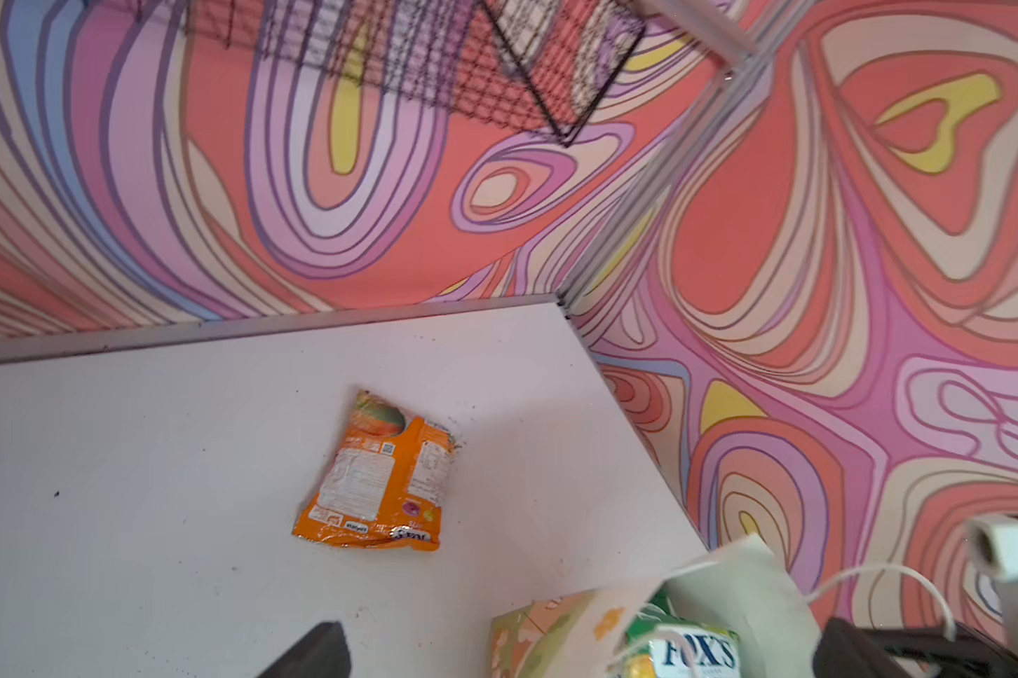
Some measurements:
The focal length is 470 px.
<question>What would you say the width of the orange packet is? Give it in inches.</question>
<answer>Best guess: 4.7 inches.</answer>
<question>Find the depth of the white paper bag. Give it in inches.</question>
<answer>13.2 inches, roughly.</answer>
